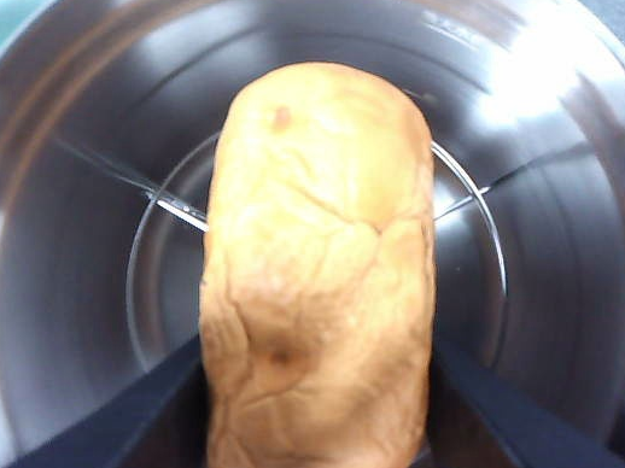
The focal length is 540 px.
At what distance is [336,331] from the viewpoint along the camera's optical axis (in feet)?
0.289

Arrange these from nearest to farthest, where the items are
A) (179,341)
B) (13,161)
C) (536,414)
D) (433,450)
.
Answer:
1. (536,414)
2. (433,450)
3. (13,161)
4. (179,341)

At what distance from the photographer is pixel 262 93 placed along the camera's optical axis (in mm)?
100

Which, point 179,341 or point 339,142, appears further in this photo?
point 179,341

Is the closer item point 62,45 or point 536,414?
point 536,414

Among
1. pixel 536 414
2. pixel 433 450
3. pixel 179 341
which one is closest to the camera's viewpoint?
pixel 536 414

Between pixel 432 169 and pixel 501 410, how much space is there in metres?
0.043

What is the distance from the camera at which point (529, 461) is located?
2.87 inches

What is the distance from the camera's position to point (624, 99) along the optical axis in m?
0.113

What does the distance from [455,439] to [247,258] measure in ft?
0.155

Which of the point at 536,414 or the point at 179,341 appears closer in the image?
the point at 536,414

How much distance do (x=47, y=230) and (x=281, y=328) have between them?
0.272ft

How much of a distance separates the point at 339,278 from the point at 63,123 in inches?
3.40

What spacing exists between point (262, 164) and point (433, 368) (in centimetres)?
5.0

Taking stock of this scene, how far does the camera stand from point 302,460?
0.090 m

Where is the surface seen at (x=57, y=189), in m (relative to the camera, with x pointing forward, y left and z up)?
(0.139, 0.065, 0.011)

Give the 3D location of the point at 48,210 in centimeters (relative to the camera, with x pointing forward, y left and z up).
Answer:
(13.9, 6.7, 0.6)

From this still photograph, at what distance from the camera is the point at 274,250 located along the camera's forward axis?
8.8cm

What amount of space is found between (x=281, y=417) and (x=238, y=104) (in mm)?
57

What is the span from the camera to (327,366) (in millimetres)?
88

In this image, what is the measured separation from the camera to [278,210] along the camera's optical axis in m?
0.090

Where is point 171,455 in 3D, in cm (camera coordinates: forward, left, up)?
(9.3, 2.4, -3.7)

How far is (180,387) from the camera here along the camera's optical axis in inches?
3.72
